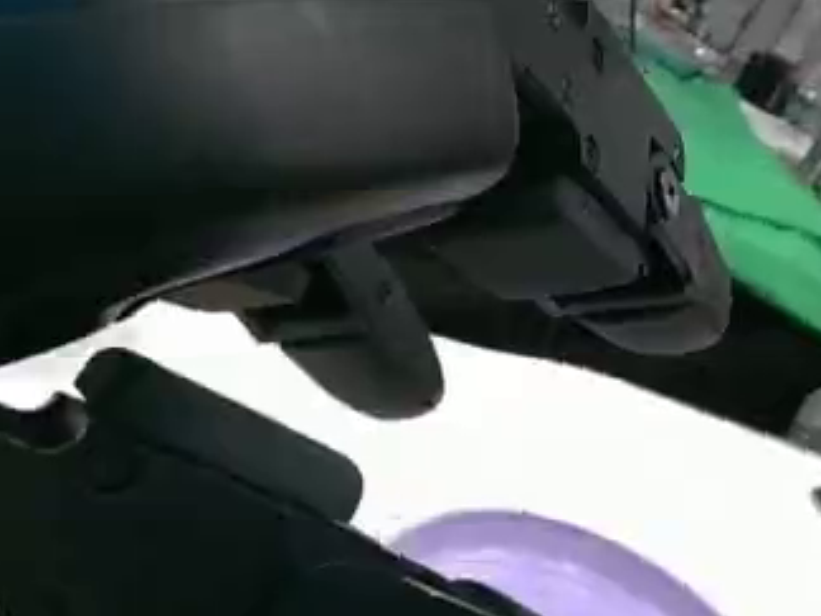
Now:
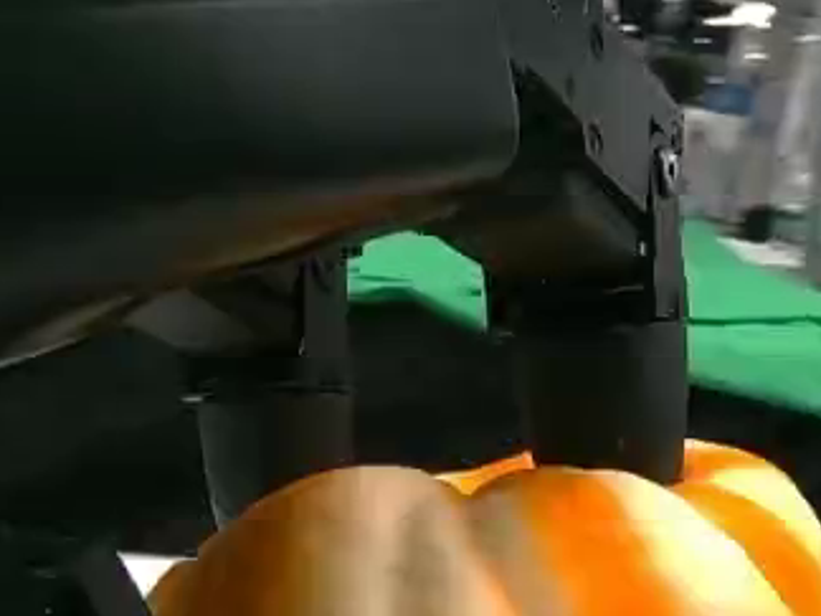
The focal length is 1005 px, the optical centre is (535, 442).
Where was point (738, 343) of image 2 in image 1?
[746, 237]
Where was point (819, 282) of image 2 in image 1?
[816, 182]
